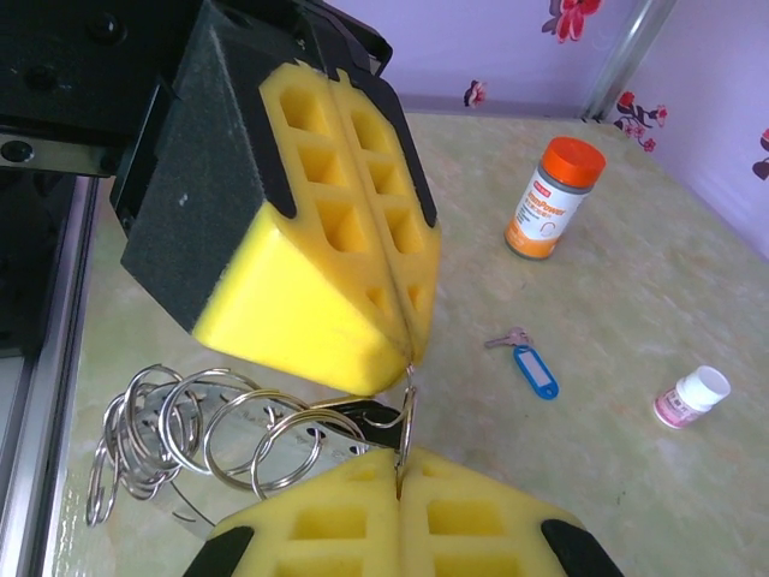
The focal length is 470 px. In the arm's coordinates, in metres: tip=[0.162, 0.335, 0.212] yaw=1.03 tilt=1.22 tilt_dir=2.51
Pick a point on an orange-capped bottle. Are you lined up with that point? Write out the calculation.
Orange-capped bottle: pixel (552, 197)
Where the gripper would land if it went straight down: below the picture
Offset right in the picture: about 0.173 m
Offset up in the picture: about 0.304 m
Picture right, in the arm's axes = (cos(yaw), sin(yaw)) = (cos(1.03), sin(1.03)) = (0.515, 0.857)
Picture up, in the arm's axes = (-sin(yaw), cos(yaw)) = (-0.857, 0.515)
Move = offset right * picture right + offset up * picture up = 0.173 * (0.515, 0.857) + 0.304 * (-0.857, 0.515) = (-0.171, 0.305) m
New position = tip + move = (0.162, 0.335) + (-0.171, 0.305) = (-0.009, 0.640) m
Distance to move = sqrt((-0.171)^2 + 0.305^2) = 0.350 m
Lined up (within 0.02 m)? 0.350 >= 0.02, so no
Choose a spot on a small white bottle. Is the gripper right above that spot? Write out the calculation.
Small white bottle: pixel (692, 396)
Where the gripper would land if it went straight down: below the picture
Offset right in the picture: about 0.260 m
Offset up in the picture: about 0.140 m
Picture right, in the arm's axes = (cos(yaw), sin(yaw)) = (cos(1.03), sin(1.03)) = (0.515, 0.857)
Picture up, in the arm's axes = (-sin(yaw), cos(yaw)) = (-0.857, 0.515)
Move = offset right * picture right + offset up * picture up = 0.260 * (0.515, 0.857) + 0.140 * (-0.857, 0.515) = (0.014, 0.295) m
New position = tip + move = (0.162, 0.335) + (0.014, 0.295) = (0.176, 0.630) m
Distance to move = sqrt(0.014^2 + 0.295^2) = 0.295 m
Lined up (within 0.02 m)? 0.295 >= 0.02, so no
